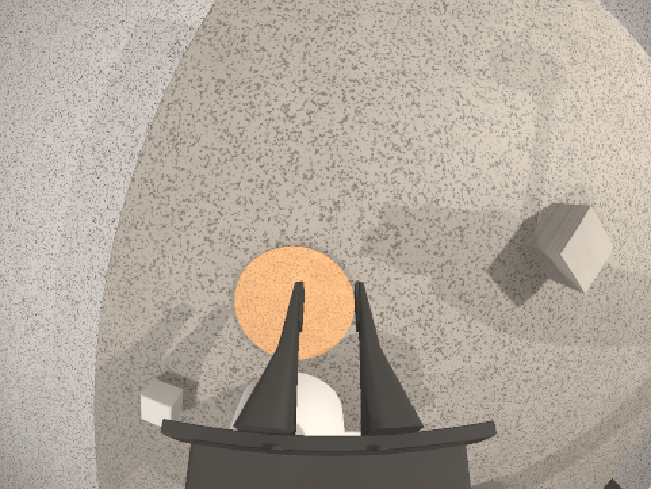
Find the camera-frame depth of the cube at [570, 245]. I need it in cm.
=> Looks like 17.2 cm.
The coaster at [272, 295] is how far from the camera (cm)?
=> Maybe 21.7 cm.
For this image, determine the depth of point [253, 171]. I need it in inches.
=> Approximately 8.2 in.
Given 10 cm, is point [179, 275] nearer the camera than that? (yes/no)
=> no
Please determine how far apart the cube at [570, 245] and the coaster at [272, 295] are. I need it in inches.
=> 8.5 in
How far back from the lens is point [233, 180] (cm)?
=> That's 20.9 cm.
